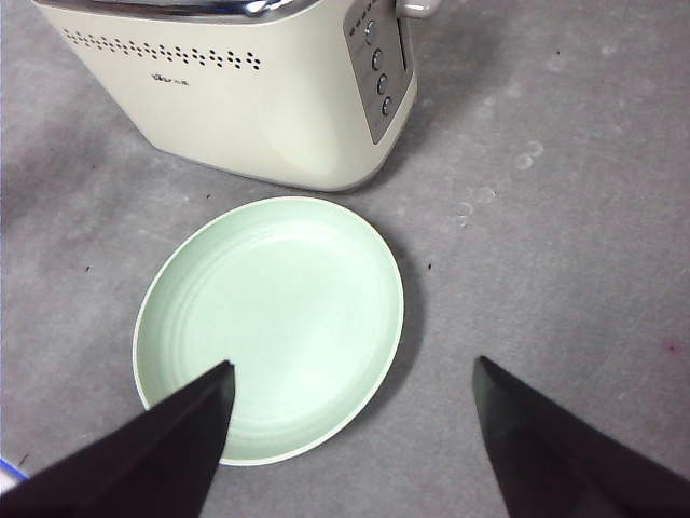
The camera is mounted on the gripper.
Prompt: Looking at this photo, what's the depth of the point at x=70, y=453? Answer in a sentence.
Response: The point at x=70, y=453 lies at roughly 13.9 inches from the camera.

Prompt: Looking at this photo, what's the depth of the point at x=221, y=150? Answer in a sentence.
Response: The point at x=221, y=150 lies at roughly 15.8 inches from the camera.

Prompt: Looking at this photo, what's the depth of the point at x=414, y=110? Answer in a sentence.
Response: The point at x=414, y=110 lies at roughly 17.5 inches from the camera.

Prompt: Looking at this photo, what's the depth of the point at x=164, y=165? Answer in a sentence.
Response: The point at x=164, y=165 lies at roughly 18.8 inches from the camera.

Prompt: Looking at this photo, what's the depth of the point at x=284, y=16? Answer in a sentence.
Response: The point at x=284, y=16 lies at roughly 10.3 inches from the camera.

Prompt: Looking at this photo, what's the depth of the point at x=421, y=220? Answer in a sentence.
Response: The point at x=421, y=220 lies at roughly 15.2 inches from the camera.

